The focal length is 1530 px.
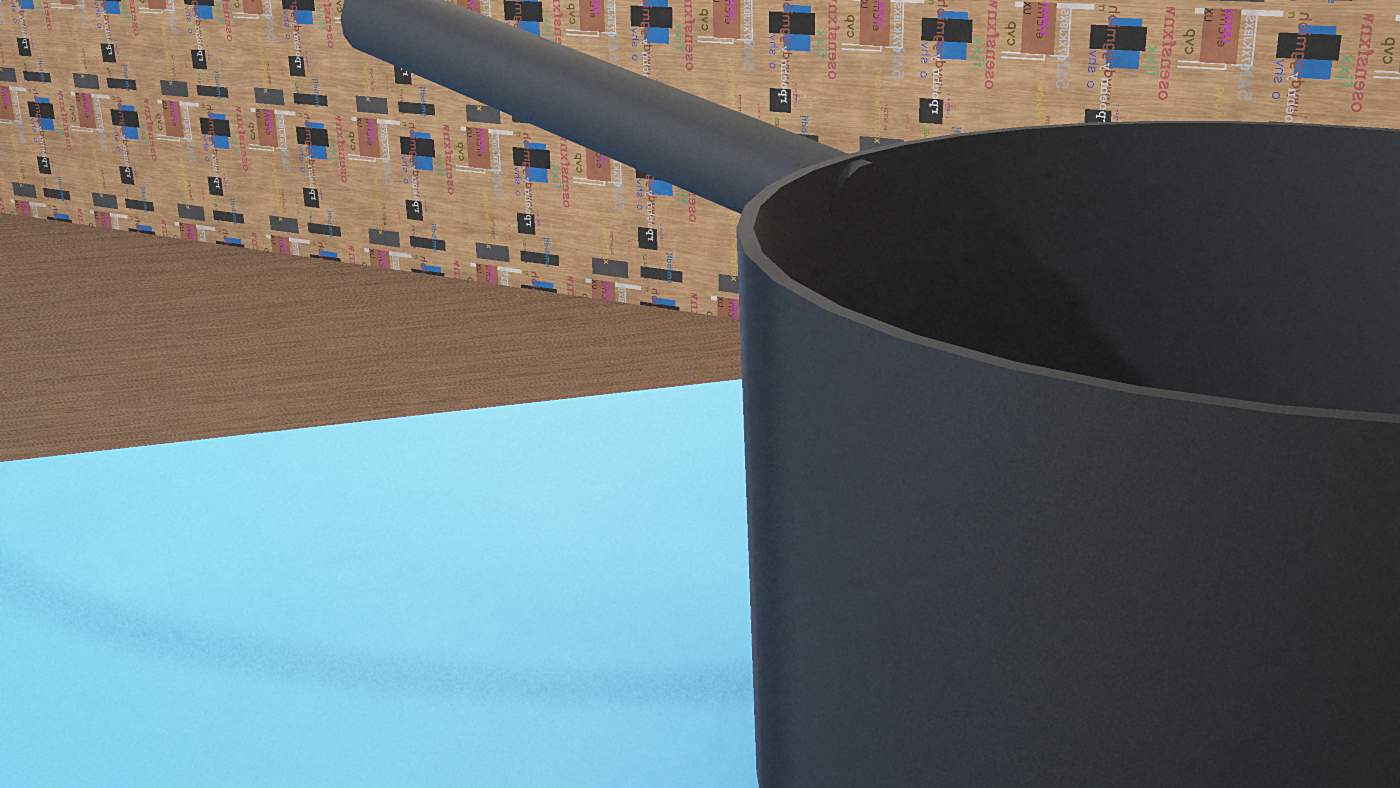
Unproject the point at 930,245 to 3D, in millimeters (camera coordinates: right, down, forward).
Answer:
(54, -35, 355)

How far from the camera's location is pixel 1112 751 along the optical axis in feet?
0.693

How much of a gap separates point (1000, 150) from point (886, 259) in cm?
4.0

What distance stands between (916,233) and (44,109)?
12.603 feet

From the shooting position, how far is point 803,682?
261mm

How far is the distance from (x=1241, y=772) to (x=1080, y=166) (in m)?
0.193

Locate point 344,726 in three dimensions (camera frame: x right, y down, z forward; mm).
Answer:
(-78, 73, 334)

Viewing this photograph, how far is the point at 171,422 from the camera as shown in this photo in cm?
251.2

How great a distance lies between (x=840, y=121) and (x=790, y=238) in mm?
2491

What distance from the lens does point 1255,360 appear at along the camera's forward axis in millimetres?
376

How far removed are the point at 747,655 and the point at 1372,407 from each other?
162 millimetres

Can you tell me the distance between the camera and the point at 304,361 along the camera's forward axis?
9.159ft

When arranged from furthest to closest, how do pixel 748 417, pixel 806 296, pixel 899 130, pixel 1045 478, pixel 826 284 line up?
pixel 899 130
pixel 826 284
pixel 748 417
pixel 806 296
pixel 1045 478

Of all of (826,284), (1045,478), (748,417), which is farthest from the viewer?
(826,284)

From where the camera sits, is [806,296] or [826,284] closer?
[806,296]

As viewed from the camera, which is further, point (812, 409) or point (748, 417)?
point (748, 417)

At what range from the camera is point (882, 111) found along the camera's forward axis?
2706mm

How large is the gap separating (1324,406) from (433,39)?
24.4cm

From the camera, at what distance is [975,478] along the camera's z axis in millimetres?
211

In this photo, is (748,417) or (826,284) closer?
(748,417)

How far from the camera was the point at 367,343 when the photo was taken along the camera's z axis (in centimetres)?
288.4

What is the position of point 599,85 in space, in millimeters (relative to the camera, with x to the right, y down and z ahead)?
(-24, -74, 368)

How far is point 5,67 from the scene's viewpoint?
377.1 cm
